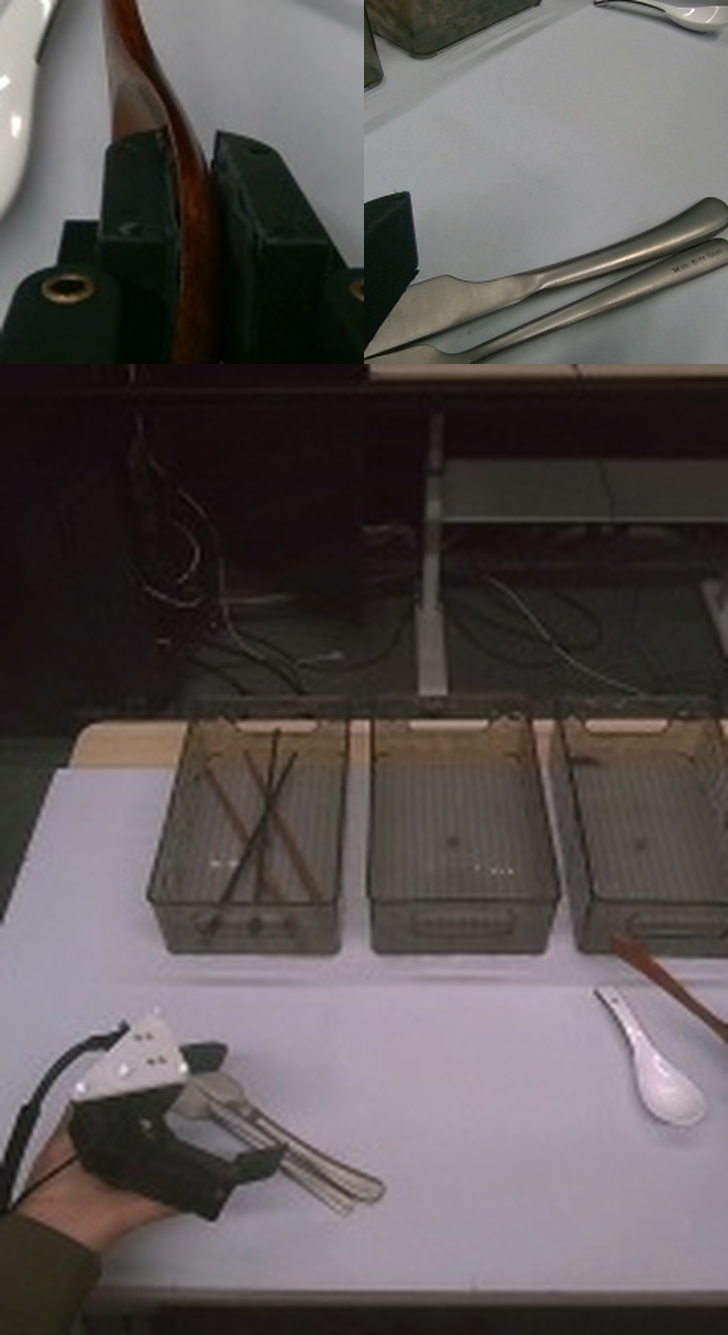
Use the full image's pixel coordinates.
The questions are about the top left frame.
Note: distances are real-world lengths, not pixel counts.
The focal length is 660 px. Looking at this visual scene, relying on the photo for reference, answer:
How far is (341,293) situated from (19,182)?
0.308ft

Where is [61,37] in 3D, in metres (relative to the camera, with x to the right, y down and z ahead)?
(-0.034, -0.041, 0.182)

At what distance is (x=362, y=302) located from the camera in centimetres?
7.0

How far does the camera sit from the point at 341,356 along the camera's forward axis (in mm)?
66

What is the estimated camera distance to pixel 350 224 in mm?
153

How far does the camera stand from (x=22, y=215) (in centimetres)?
15.7

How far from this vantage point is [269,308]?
0.243 feet

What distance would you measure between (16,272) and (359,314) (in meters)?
0.100

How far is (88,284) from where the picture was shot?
0.069m

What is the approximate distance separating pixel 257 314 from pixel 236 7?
127 millimetres

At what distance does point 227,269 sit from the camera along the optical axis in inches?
3.30

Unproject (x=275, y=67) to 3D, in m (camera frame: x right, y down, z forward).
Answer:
(0.024, -0.030, 0.174)

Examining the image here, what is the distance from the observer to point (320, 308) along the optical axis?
7.2cm
